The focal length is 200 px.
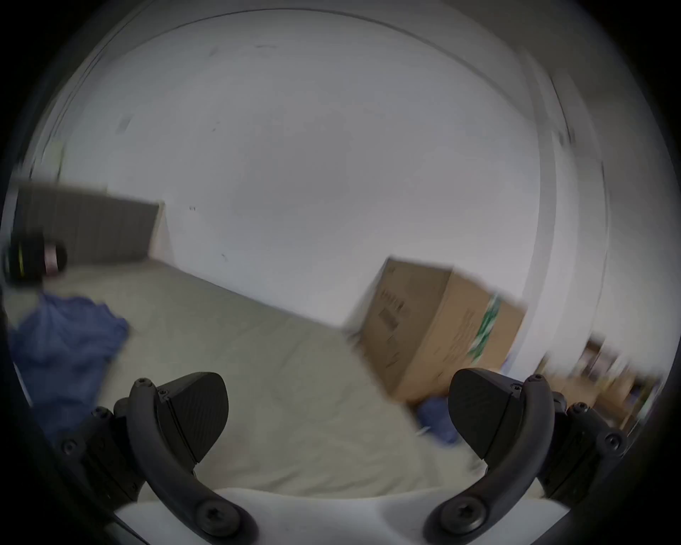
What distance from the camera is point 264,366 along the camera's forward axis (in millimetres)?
571

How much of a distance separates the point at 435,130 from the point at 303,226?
1.191m

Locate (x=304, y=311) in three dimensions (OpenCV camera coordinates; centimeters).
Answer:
(-21.4, 22.6, 116.8)

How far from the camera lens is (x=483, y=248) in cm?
132.8

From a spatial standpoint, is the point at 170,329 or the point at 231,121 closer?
the point at 170,329

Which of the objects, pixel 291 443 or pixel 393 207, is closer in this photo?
pixel 291 443

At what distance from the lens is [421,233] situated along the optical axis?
1.220m

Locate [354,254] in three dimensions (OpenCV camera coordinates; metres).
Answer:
(0.081, -0.108, 1.172)

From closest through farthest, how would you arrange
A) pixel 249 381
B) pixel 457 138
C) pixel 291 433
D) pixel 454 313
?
1. pixel 291 433
2. pixel 249 381
3. pixel 454 313
4. pixel 457 138

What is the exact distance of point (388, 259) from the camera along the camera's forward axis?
1.042m

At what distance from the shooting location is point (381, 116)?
1.063 metres

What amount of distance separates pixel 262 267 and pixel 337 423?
2.940 feet

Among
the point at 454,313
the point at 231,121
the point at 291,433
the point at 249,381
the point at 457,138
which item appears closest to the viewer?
the point at 291,433

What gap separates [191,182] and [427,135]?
1.603 metres

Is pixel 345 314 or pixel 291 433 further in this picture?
pixel 345 314

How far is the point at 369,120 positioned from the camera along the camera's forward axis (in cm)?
105.6

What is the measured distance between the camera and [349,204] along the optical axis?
1.123 meters

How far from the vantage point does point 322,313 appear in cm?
119.0

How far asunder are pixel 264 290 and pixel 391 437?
96.5cm

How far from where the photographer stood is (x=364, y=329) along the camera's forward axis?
1.010m

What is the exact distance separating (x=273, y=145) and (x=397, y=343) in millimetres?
1216

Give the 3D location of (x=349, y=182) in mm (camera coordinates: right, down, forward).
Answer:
(50, -529, 1103)

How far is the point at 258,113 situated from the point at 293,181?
56.4cm
